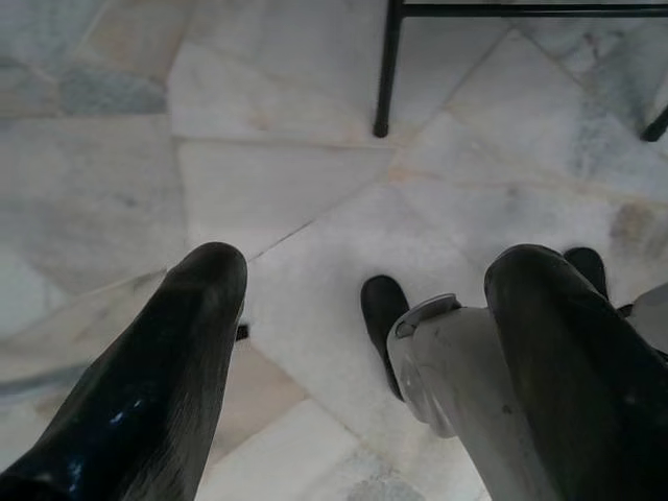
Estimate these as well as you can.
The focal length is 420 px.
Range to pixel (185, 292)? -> Around 7.4 cm
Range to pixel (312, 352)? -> Around 62.3 cm
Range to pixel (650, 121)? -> Around 62.4 cm
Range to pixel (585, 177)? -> Around 62.5 cm
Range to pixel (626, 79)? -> Around 62.3 cm
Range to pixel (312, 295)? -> Around 62.4 cm
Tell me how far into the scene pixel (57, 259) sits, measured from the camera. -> Around 61.8 cm
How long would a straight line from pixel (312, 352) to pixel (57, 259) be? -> Around 40.1 cm
